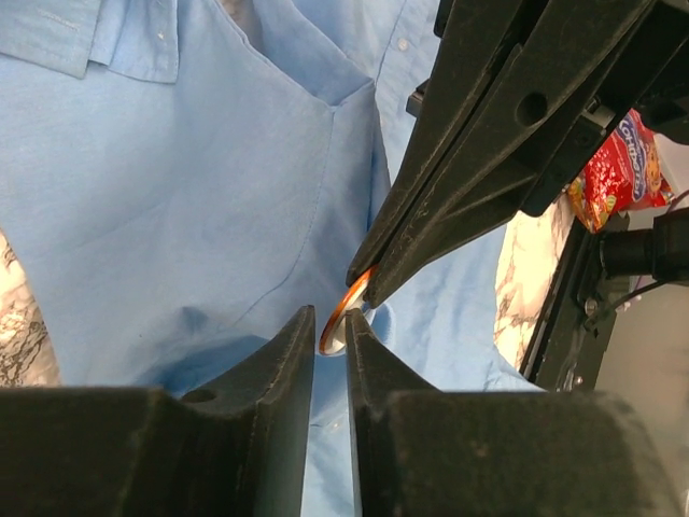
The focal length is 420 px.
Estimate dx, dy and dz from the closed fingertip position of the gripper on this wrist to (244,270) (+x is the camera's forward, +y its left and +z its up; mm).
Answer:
(109, 56, 14)

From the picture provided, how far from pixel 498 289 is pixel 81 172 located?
39.8 centimetres

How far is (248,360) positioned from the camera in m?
0.096

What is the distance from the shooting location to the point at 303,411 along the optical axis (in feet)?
0.365

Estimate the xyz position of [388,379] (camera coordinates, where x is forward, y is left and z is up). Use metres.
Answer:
(0.085, -0.008, -0.023)

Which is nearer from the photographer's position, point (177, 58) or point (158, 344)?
point (158, 344)

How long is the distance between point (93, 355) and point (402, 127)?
0.989 ft

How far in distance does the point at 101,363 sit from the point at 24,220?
0.088 metres

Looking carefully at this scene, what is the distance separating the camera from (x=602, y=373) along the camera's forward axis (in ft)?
1.899

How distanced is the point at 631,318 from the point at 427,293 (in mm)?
447

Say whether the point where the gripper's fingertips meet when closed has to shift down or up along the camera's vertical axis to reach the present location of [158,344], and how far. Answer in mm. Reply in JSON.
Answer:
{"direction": "down", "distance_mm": 27}

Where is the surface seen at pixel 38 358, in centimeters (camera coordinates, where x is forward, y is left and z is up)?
(22.7, 16.8, -5.1)

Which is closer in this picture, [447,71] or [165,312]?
[447,71]

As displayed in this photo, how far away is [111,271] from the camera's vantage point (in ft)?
0.802

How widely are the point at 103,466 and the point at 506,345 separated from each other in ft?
1.582

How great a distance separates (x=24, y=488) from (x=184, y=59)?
297 millimetres

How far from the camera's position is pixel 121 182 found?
25.2 cm

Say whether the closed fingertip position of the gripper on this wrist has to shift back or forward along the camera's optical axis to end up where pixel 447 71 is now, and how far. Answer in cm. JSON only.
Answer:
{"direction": "back", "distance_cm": 2.0}

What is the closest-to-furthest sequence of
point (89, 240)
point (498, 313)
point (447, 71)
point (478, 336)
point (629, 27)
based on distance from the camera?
1. point (629, 27)
2. point (447, 71)
3. point (89, 240)
4. point (478, 336)
5. point (498, 313)

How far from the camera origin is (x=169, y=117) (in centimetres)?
26.9

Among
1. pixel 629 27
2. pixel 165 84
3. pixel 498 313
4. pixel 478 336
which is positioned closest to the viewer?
pixel 629 27

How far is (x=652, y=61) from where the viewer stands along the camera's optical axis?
129mm

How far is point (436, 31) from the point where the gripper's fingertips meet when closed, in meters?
0.109

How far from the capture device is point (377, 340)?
110 mm

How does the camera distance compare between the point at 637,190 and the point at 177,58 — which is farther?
the point at 637,190

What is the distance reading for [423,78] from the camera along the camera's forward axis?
0.408 m

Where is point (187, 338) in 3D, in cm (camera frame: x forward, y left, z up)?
(24.5, 9.3, -4.4)
